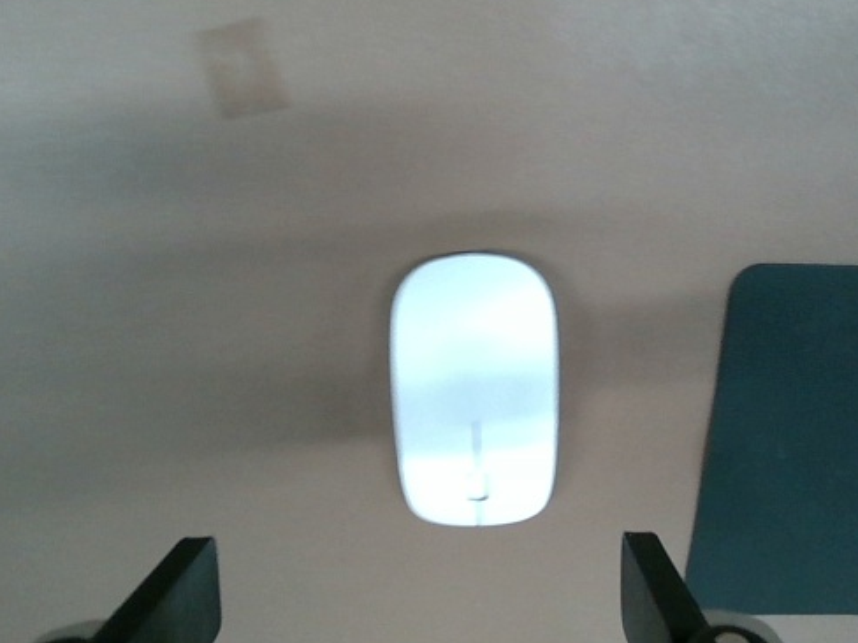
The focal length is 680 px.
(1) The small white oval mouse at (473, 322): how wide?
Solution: Roughly 6.1 cm.
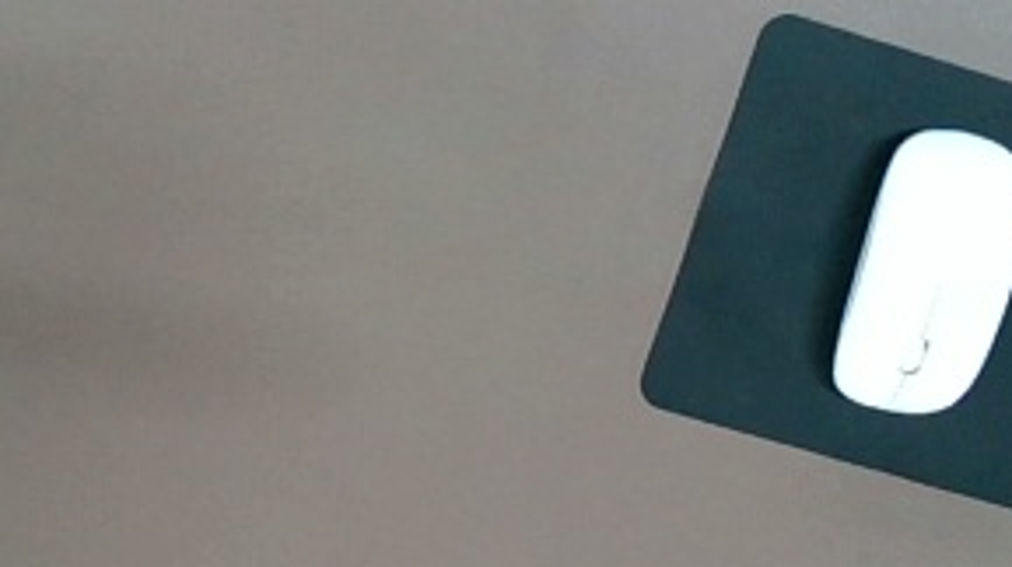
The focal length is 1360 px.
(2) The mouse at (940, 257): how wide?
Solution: Roughly 6.1 cm.
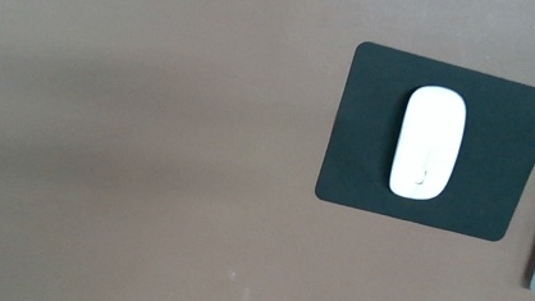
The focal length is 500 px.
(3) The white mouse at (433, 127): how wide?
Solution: Roughly 5.9 cm.
